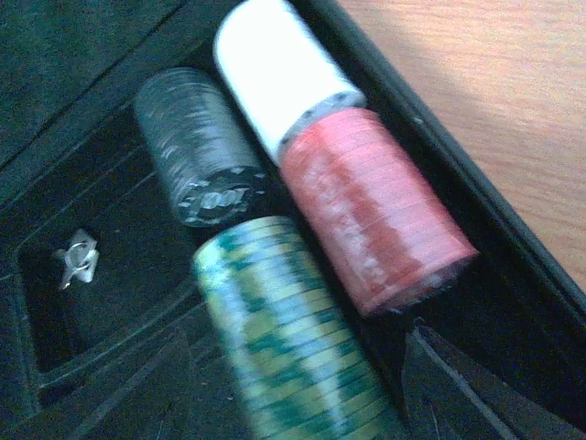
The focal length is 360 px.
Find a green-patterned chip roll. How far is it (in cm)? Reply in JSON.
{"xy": [308, 384], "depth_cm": 8.8}
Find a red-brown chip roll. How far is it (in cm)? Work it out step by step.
Pixel: (391, 240)
Endpoints: (322, 244), (420, 174)
Size in the image = sqrt((420 - 322)^2 + (244 - 174)^2) = 120 px
Actual size: about 3.3 cm
Distance from the camera = focal length * actual size / size in the image = 360 * 3.3 / 120 = 9.9 cm
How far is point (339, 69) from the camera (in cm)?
12.3
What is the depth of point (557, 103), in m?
0.125
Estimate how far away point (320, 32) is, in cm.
12.7
